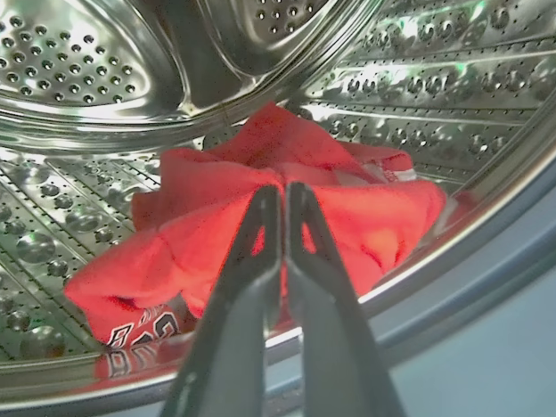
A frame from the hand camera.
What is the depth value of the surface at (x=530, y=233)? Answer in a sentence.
The surface at (x=530, y=233) has a depth from the camera of 17.3 centimetres.
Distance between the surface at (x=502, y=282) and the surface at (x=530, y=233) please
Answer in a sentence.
The Euclidean distance from the surface at (x=502, y=282) to the surface at (x=530, y=233) measures 2.3 centimetres.
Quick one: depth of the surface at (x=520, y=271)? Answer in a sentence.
From where the picture was taken, the surface at (x=520, y=271) is about 17.6 centimetres away.
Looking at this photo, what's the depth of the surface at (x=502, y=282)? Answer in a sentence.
The distance between the lens and the surface at (x=502, y=282) is 18.0 centimetres.
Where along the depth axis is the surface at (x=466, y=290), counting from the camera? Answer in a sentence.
The surface at (x=466, y=290) appears at a camera distance of 18.7 centimetres.
